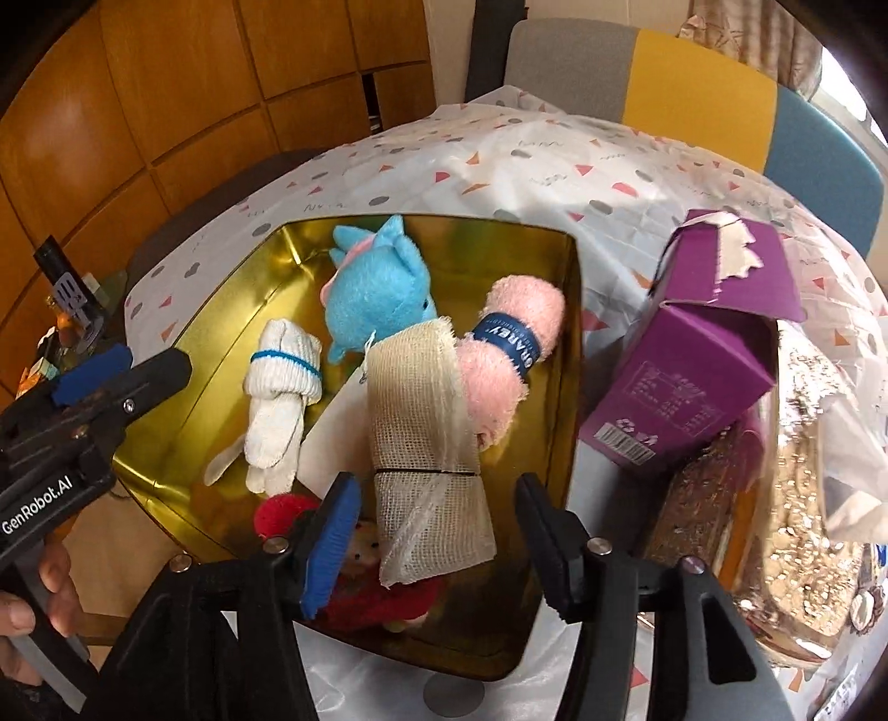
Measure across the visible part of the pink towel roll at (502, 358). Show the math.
Actual size ≈ 4.0 cm
Endpoints: (464, 337), (527, 372)
Size in pixels = √((527 − 464)² + (372 − 337)²) = 72 px
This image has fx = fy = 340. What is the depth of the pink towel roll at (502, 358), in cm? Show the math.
Depth = focal length × actual size ÷ size in pixels = 340 × 4.0 ÷ 72 = 18.9 cm
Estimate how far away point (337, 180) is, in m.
0.439
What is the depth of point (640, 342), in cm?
11.6
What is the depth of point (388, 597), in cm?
12.1
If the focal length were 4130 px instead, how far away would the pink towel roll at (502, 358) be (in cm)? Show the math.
Depth = focal length × actual size ÷ size in pixels = 4130 × 4.0 ÷ 72 = 229.4 cm
